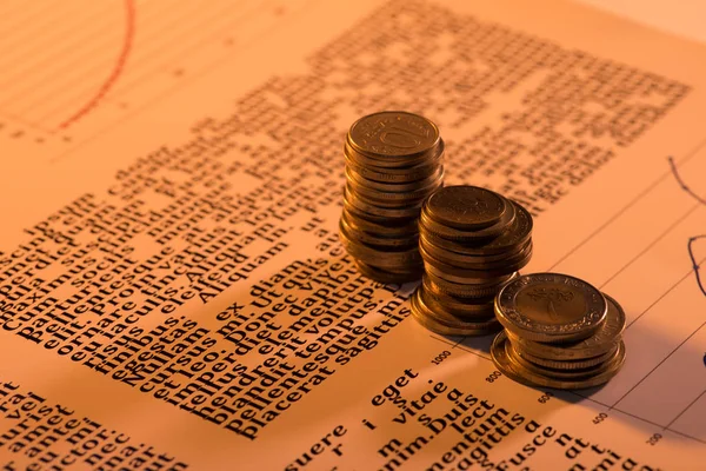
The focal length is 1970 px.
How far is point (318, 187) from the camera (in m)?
0.46
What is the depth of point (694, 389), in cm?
38.6
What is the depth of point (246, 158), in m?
0.47
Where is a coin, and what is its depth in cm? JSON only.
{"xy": [546, 379], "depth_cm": 38.5}
